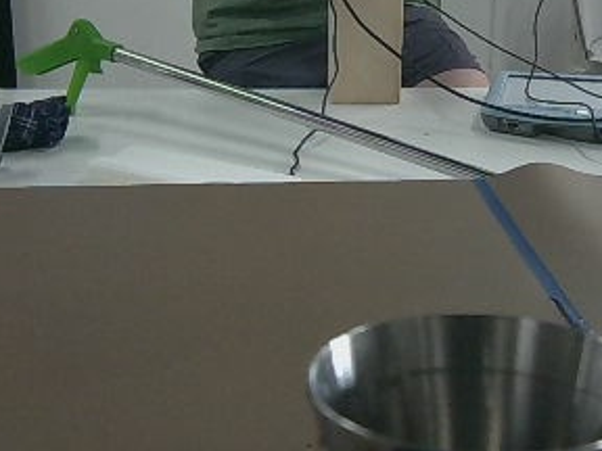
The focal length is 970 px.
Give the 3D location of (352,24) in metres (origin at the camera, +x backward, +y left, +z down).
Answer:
(-1.254, -0.066, -0.263)

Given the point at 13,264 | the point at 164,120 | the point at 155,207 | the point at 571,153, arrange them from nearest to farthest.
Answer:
the point at 13,264 < the point at 155,207 < the point at 571,153 < the point at 164,120

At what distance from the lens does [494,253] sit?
58.4cm

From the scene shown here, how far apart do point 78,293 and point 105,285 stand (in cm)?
1.6

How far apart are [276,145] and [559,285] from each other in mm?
625

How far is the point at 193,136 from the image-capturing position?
3.782ft

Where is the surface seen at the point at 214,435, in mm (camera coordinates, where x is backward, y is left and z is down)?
(-416, 35, 86)

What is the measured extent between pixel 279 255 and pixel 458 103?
2.528 ft

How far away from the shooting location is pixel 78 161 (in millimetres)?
1068

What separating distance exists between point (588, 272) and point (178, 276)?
0.234 m

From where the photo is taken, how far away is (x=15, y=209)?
2.148 feet

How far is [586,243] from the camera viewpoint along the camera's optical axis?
59.6 centimetres

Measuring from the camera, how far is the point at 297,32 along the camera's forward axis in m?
1.568

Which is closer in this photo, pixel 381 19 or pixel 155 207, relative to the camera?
pixel 155 207

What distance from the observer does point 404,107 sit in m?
1.286

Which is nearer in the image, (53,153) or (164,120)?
(53,153)

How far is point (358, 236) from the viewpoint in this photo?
61.0 cm

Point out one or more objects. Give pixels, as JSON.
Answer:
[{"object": "steel jigger", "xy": [483, 420]}]
